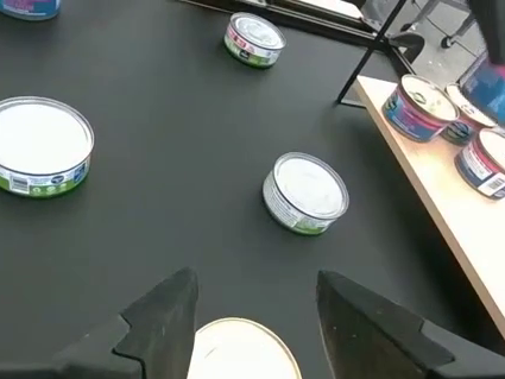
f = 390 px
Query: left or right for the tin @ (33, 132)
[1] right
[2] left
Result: [2]
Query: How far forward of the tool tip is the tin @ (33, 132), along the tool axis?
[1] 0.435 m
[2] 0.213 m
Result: [2]
